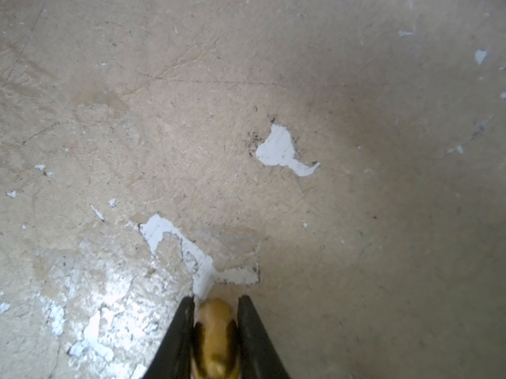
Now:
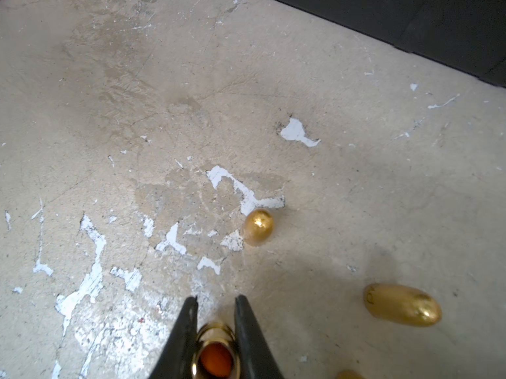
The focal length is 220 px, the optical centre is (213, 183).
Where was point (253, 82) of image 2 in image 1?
[212, 58]
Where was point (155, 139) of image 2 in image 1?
[59, 170]
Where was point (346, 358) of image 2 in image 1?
out of view
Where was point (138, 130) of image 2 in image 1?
[31, 155]
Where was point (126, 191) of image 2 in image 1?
[20, 262]
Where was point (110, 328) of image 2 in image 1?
out of view
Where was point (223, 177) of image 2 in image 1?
[165, 235]
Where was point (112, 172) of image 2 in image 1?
out of view
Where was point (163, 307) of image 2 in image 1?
out of view
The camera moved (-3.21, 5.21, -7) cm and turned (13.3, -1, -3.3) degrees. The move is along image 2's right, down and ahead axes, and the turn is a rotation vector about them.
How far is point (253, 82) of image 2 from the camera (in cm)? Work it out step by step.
In image 1: (212, 58)
Lens distortion: small, but non-square pixels can throw off triangulation
Depth by eye ≈ 20.3 cm
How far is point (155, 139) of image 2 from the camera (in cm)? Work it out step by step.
In image 1: (59, 170)
Lens distortion: small
Without the rotation = (59, 170) rotated by (-13.3, 1, 3.3) degrees = (63, 212)
Disparity in x = 63 - 155 = -92 px
Pixels from centre = 63 - 213 = -150 px
Depth = (focal length * move right - pixels from centre * move ahead) / disparity = (220 * (-3.21) - (-150) * (-7)) / (-92) = (-706.2 - 1050) / (-92) = -1756.2 / (-92) = 19.1 cm
